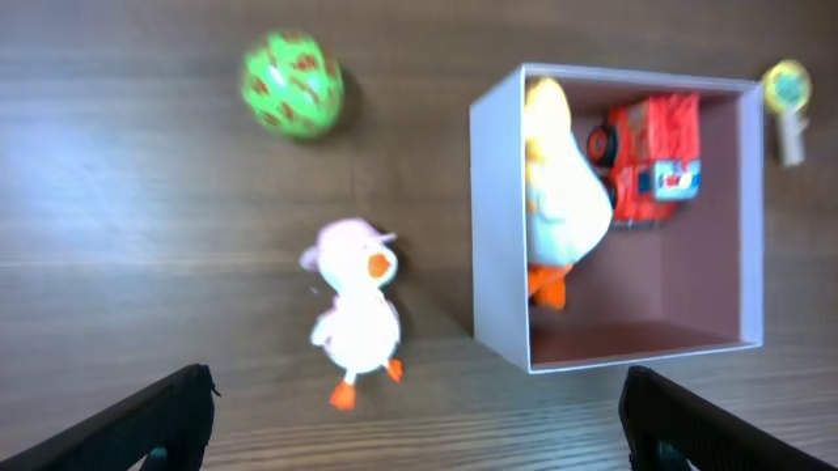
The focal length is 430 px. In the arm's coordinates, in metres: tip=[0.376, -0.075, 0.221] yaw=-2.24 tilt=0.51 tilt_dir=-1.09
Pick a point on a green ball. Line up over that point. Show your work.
Green ball: at (291, 89)
Where the gripper would land: (352, 289)
Error right in the picture ≈ -0.040 m
Error up in the picture ≈ 0.124 m
Picture right, in the arm's axes = (cos(yaw), sin(yaw)) = (cos(-2.24), sin(-2.24)) = (-0.620, -0.784)
Picture up, in the arm's axes = (-sin(yaw), cos(yaw)) = (0.784, -0.620)
Move = error right * picture right + error up * picture up = -0.040 * (-0.620, -0.784) + 0.124 * (0.784, -0.620) = (0.122, -0.046) m
New position = tip + move = (0.376, -0.075) + (0.122, -0.046) = (0.498, -0.121) m
Distance to move = sqrt(0.122^2 + (-0.046)^2) = 0.130 m
Lined up already (within 0.02 m)? 0.130 >= 0.02, so no
